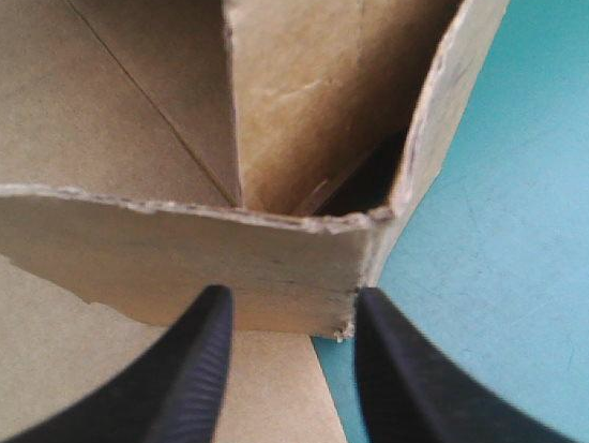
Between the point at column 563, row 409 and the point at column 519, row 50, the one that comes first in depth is the point at column 563, row 409.
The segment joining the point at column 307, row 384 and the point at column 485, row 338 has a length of 8.8 centimeters.
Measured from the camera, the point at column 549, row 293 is 26.8 centimeters away.
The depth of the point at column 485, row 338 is 26.2 centimeters.
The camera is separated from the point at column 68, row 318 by 26.6 centimeters.
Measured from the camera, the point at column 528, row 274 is 27.2 centimeters away.
